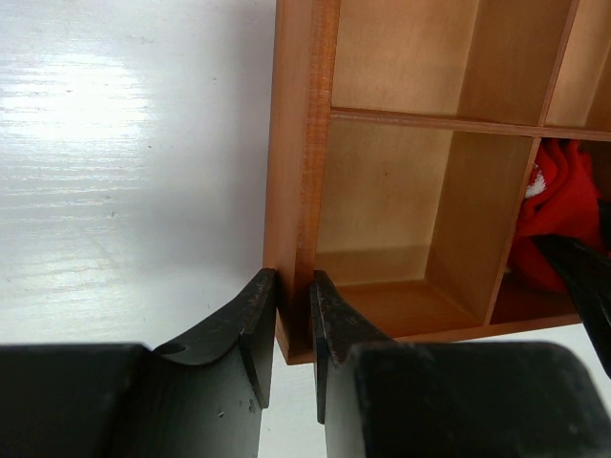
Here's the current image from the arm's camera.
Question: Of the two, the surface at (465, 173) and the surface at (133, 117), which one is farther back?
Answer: surface at (465, 173)

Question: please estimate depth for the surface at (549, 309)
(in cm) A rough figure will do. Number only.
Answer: 17

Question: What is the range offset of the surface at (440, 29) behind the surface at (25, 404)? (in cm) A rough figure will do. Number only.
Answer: 12

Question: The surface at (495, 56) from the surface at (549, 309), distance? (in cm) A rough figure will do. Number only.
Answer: 12

